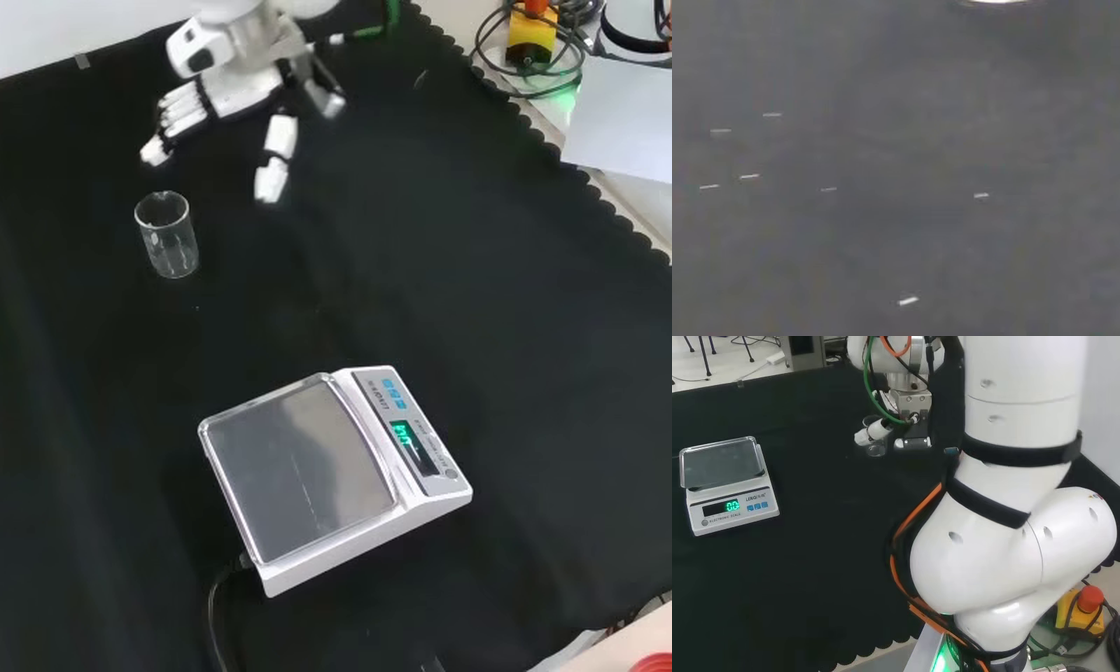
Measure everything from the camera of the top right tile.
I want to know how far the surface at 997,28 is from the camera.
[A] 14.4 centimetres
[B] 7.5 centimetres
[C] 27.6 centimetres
C

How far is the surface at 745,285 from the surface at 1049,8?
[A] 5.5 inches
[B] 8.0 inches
A

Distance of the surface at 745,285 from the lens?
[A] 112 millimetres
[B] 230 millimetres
B

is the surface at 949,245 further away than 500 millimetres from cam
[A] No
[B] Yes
A

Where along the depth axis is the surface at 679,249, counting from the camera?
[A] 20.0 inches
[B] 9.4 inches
B

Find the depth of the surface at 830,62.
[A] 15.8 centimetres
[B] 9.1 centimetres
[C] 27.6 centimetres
C

